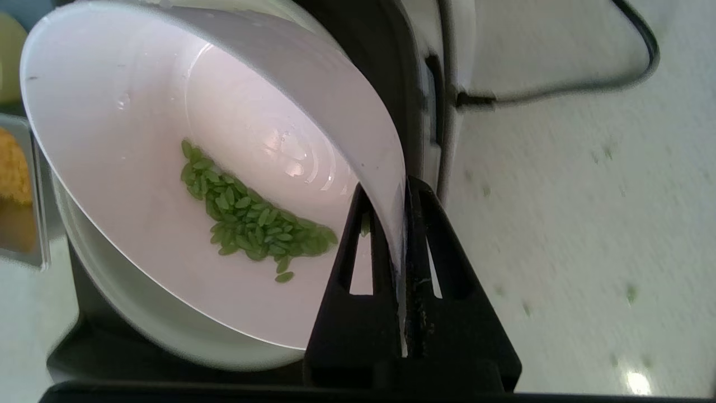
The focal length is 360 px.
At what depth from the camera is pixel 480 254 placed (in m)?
0.383
